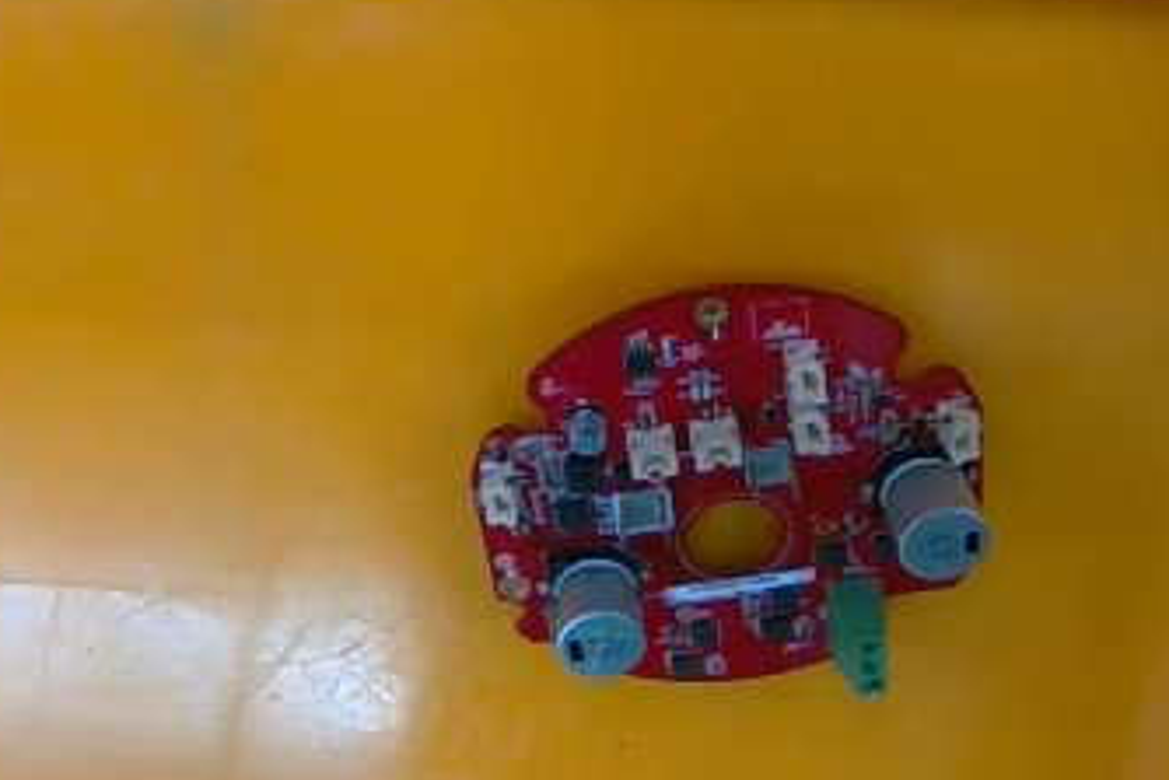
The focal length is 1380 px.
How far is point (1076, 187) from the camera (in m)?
0.243
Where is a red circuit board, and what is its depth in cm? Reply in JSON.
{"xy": [810, 403], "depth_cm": 23.9}
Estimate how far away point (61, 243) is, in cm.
24.5
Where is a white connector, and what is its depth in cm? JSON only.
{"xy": [649, 456], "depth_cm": 24.5}
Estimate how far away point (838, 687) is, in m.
0.277
